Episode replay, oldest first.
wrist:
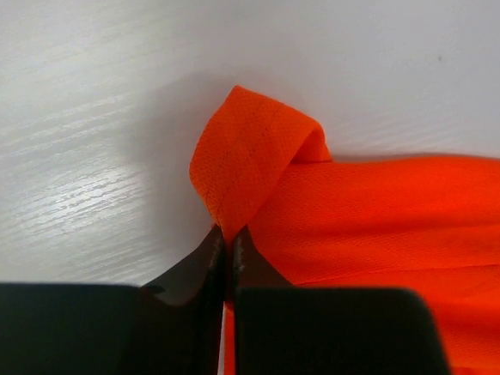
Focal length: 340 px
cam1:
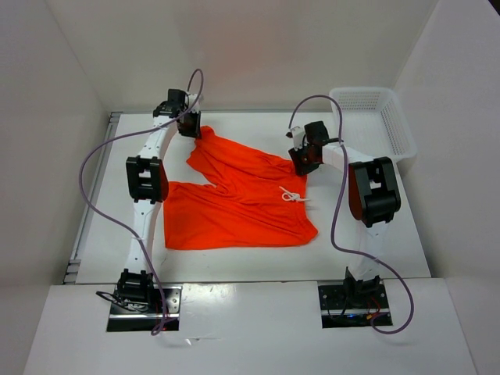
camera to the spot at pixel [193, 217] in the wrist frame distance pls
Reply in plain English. The spot at pixel [193, 217] in the wrist frame appears at a camera distance of 6.3 inches.
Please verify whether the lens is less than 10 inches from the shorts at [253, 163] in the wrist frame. Yes
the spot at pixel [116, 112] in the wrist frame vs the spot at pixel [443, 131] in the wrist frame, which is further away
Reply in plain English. When the spot at pixel [116, 112] in the wrist frame and the spot at pixel [443, 131] in the wrist frame are compared by camera distance, the farther is the spot at pixel [443, 131] in the wrist frame.
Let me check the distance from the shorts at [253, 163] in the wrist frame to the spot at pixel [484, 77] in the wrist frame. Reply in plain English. A string stretched from the shorts at [253, 163] in the wrist frame to the spot at pixel [484, 77] in the wrist frame would measure 5.2 inches.
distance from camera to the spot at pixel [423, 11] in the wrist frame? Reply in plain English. The spot at pixel [423, 11] in the wrist frame has a depth from the camera of 6.3 inches.
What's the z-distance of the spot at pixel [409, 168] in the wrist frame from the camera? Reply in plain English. The depth at the spot at pixel [409, 168] in the wrist frame is 6.6 inches.
